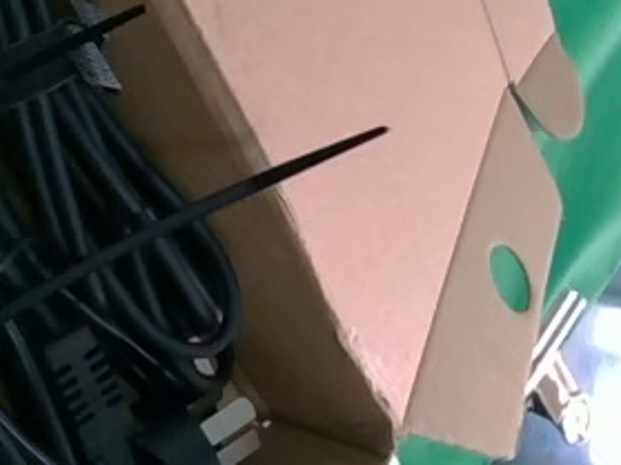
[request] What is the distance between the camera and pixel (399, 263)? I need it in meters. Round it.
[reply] 0.25 m.
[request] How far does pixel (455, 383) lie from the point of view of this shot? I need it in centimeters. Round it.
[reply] 27 cm.
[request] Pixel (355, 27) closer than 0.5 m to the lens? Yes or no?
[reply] Yes.
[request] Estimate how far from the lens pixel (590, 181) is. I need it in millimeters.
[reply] 429 mm.
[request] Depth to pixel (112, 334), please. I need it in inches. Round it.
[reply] 8 in.
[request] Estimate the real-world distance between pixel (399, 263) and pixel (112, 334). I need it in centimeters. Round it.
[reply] 9 cm.
